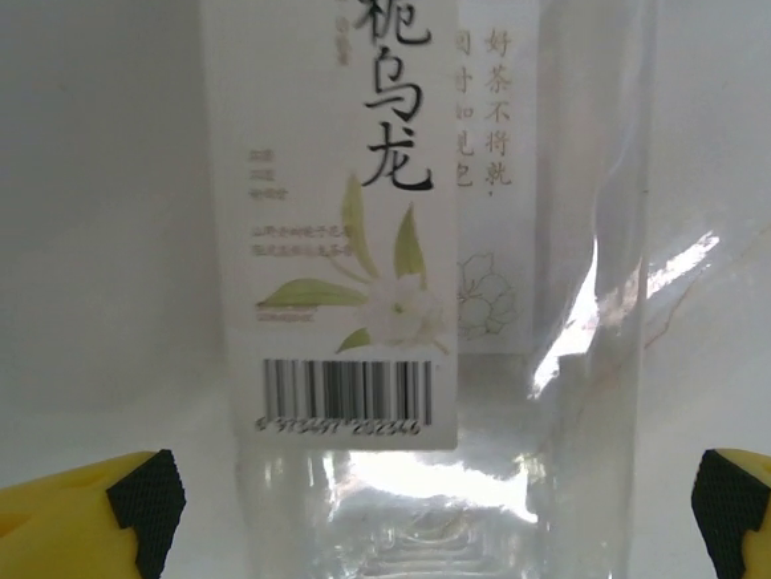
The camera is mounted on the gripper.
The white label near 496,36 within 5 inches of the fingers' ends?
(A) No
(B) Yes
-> B
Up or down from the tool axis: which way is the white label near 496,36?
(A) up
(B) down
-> A
